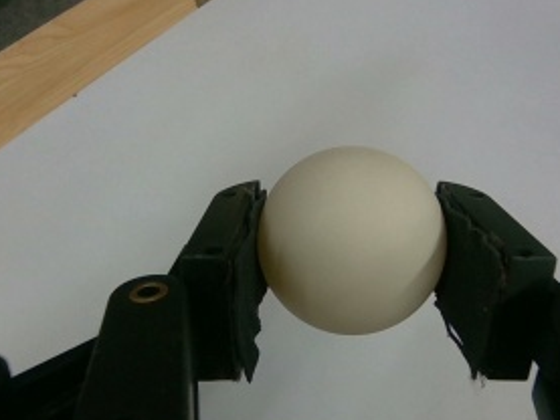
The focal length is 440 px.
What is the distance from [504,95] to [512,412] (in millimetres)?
199

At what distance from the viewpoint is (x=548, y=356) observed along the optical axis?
0.07 meters

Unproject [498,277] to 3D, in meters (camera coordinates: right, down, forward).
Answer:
(0.037, 0.011, 0.072)

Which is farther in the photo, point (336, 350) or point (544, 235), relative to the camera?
point (544, 235)

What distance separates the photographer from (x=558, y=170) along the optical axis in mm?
261

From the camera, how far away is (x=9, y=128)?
1.007 feet

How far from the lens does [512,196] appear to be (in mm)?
253

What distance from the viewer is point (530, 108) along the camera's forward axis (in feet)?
0.93

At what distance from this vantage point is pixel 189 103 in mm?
286

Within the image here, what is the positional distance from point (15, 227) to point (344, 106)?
0.21 meters

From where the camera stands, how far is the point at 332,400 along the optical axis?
0.21 meters

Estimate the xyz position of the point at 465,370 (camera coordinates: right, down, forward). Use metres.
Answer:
(0.092, 0.079, 0.211)

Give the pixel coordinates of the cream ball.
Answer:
(354,237)

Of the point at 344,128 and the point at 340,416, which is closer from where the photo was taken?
the point at 340,416

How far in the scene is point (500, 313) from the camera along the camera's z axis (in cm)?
7.2

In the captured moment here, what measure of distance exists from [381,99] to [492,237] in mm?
226

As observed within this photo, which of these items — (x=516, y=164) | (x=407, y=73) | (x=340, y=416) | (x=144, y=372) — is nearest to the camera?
(x=144, y=372)
